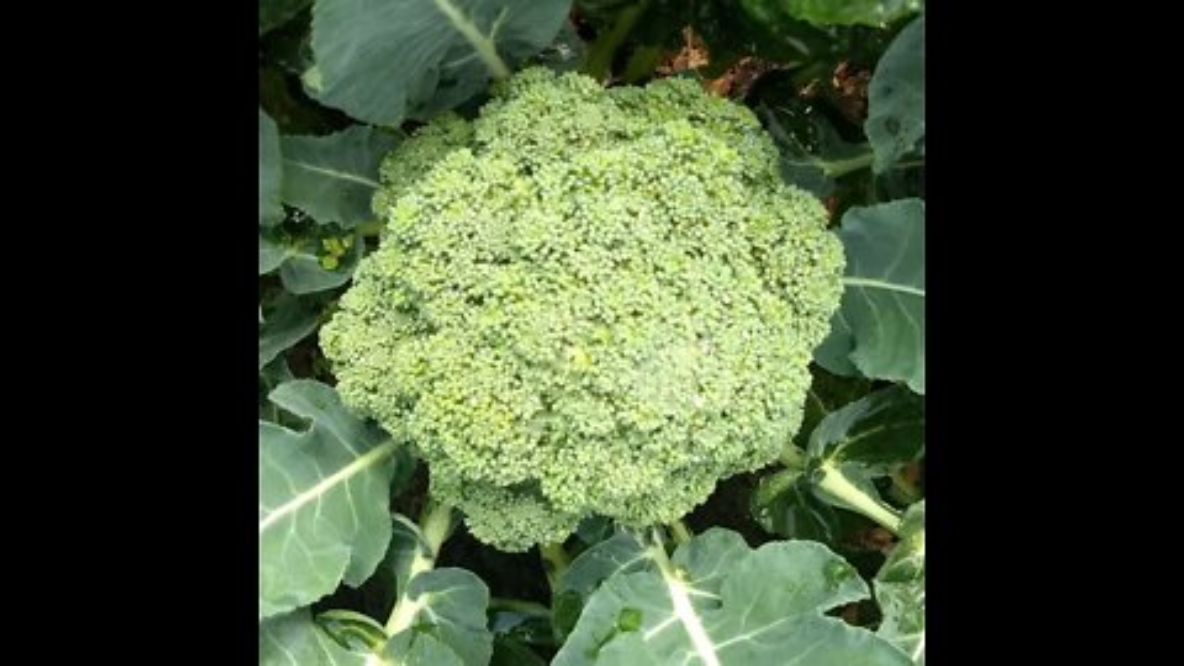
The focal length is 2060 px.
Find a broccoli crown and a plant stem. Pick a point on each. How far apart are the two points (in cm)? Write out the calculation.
Broccoli crown: at (588, 302), depth ≈ 64.3 cm
Plant stem: at (423, 561), depth ≈ 74.3 cm
Gap in the image plane ≈ 11.0 cm
Depth gap = 74.3 − 64.3 = 10.0 cm
Distance = √(gap in the image plane² + depth gap²) = √(11.0² + 10.0²) = 14.9 cm
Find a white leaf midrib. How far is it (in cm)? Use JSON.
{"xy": [329, 484], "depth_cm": 70.2}
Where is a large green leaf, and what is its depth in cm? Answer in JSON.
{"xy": [319, 499], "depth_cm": 69.8}
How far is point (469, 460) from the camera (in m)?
0.668
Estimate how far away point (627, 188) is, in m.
0.652
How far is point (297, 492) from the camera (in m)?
0.693
